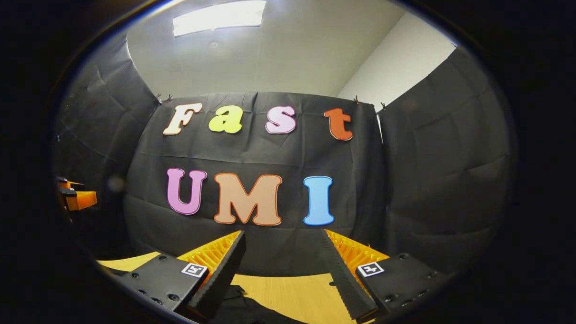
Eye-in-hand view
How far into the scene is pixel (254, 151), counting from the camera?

It's roughly 83.9 centimetres from the lens.

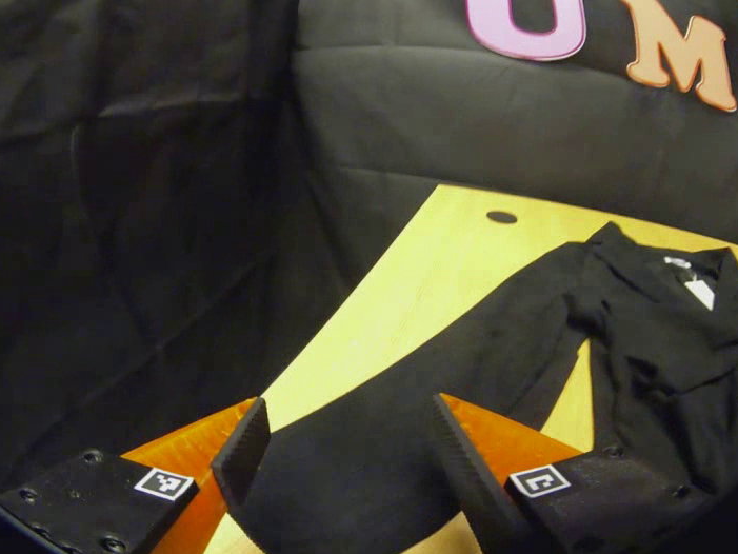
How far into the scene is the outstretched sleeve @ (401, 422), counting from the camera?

It's roughly 19.1 centimetres from the lens.

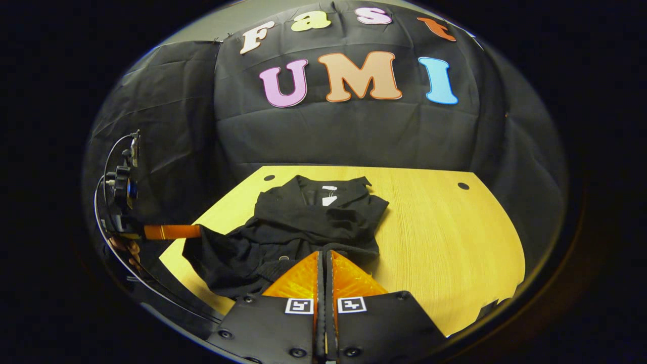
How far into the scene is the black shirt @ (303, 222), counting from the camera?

It's roughly 37.3 centimetres from the lens.

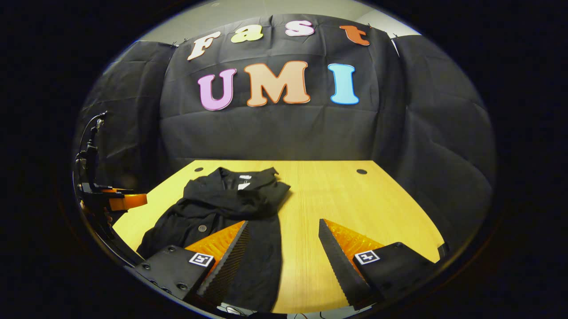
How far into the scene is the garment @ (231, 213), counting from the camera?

It's roughly 33.6 centimetres from the lens.

